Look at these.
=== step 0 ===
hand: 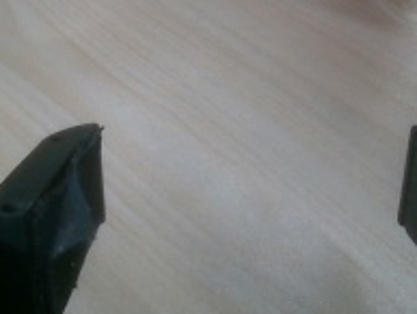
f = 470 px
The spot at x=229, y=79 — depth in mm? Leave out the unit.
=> 158
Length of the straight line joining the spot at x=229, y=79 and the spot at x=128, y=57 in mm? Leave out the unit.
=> 37
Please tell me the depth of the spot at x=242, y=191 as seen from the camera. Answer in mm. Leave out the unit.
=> 138
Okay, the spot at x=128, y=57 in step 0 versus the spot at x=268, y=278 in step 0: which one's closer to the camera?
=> spot at x=268, y=278 in step 0
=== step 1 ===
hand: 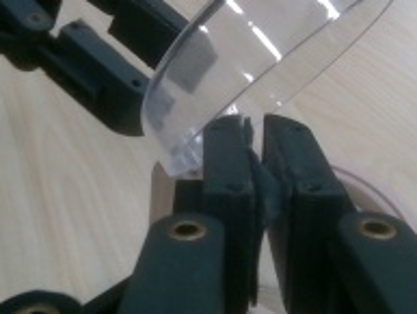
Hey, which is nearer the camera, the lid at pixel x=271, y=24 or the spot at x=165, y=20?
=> lid at pixel x=271, y=24
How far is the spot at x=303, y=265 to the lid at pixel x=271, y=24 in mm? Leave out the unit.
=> 52
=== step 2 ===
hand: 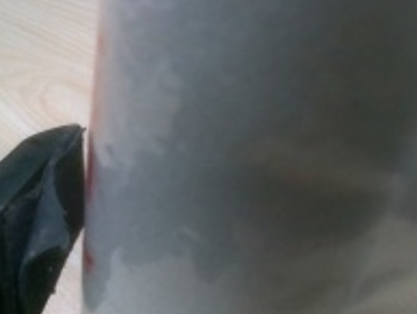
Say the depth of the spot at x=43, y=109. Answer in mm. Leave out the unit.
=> 254
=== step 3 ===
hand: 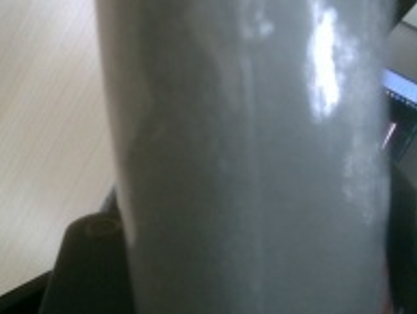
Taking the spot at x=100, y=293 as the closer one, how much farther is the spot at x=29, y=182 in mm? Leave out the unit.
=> 345
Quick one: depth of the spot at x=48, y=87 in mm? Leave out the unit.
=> 357
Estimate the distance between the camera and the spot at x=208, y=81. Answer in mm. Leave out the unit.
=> 57
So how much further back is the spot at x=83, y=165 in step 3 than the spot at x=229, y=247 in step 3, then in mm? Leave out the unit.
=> 453
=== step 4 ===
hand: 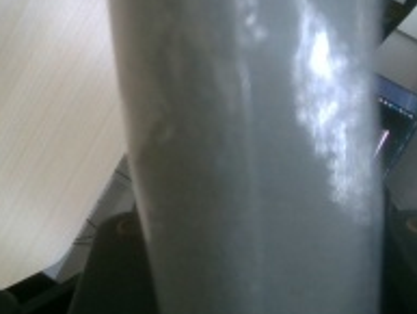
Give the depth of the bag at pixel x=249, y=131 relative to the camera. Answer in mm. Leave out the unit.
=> 59
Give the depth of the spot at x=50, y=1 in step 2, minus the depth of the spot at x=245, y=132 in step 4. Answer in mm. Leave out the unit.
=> 339
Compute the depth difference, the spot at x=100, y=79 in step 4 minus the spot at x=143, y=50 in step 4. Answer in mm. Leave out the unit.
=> 395
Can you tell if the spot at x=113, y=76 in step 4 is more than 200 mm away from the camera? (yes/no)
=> yes
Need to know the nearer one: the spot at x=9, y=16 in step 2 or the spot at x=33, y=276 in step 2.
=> spot at x=33, y=276 in step 2
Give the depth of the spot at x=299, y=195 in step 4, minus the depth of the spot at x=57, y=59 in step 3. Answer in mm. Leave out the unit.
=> -283
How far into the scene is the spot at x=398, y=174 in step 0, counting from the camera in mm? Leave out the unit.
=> 139
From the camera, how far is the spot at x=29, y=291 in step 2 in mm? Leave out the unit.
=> 72
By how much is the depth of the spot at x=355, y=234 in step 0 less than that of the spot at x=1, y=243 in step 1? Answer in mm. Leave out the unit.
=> 117
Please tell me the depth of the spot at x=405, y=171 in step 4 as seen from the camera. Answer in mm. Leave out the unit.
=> 4695
